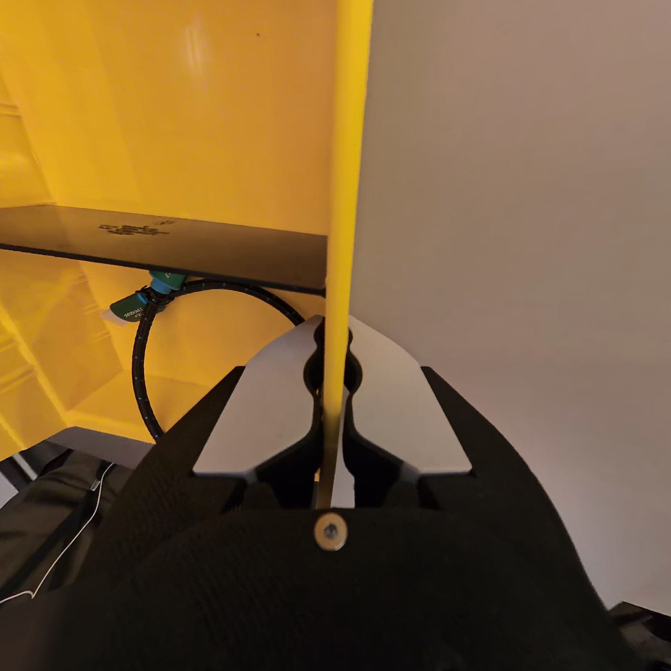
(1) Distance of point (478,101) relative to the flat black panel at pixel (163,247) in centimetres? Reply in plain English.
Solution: approx 14.1 cm
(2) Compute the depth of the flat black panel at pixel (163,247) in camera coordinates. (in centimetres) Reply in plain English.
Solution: I'd say 11.9 cm.
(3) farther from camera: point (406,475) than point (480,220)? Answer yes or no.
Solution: no
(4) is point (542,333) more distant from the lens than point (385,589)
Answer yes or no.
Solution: yes
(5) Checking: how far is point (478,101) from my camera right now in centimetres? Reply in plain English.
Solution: 11.2 cm, roughly.
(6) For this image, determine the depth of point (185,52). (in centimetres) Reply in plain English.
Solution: That's 12.1 cm.
